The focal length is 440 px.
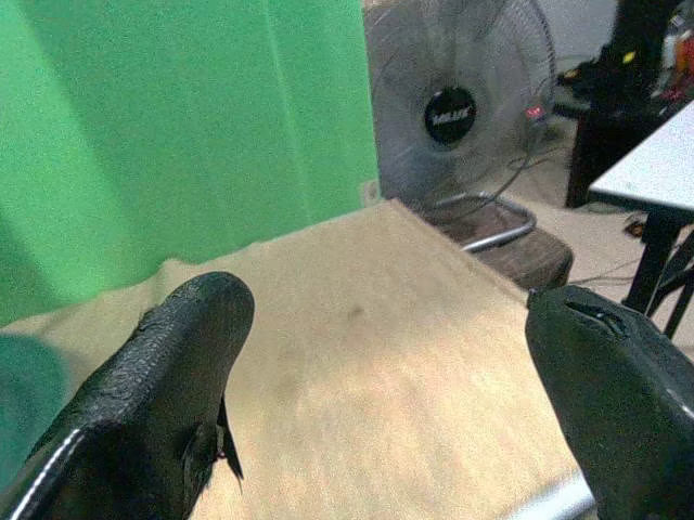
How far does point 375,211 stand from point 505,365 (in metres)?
0.24

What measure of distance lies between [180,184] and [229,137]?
6.2cm

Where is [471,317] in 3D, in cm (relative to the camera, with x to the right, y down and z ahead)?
(8.6, 4.2, 31.9)

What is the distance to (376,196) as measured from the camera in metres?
0.49

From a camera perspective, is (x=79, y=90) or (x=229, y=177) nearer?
(x=79, y=90)

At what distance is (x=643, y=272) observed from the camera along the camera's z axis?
535 millimetres

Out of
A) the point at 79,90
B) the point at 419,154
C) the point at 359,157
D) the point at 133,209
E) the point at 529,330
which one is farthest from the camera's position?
the point at 419,154

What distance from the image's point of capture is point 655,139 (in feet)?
1.85

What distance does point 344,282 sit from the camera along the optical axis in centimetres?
38.1

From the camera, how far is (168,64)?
1.162 ft

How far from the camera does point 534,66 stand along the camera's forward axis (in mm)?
826

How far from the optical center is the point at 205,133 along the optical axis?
0.39 meters

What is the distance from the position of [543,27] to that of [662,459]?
0.91 m

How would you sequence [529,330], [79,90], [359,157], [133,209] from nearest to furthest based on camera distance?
[529,330] < [79,90] < [133,209] < [359,157]

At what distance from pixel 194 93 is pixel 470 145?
1.974 feet

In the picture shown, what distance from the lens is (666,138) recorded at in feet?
1.84

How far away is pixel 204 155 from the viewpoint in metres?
0.40

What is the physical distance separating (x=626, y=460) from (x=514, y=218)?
88.4cm

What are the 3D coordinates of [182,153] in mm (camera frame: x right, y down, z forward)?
(-149, -94, 389)

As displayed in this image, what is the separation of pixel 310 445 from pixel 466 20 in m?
0.75

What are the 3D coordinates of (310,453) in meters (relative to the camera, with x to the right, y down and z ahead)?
(-0.023, 0.108, 0.246)

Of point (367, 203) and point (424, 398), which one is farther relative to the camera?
point (367, 203)

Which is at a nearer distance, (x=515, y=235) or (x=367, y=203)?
(x=367, y=203)
